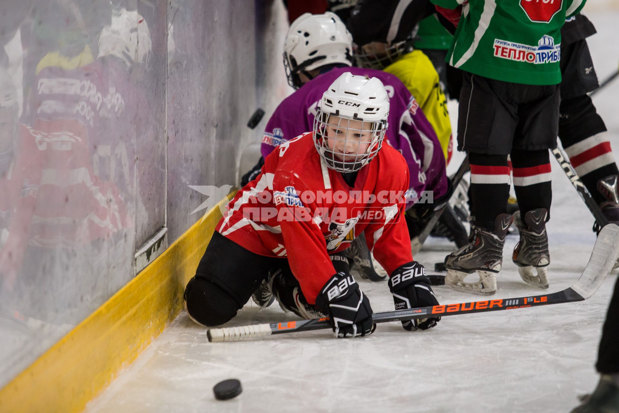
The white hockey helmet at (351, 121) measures 19 cm across.
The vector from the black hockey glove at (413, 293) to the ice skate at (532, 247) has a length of 60 cm.
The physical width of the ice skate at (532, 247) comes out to 11 cm.
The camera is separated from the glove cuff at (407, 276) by 271 cm.
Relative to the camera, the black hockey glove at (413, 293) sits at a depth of 271 cm.
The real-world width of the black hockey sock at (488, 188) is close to 13 cm.
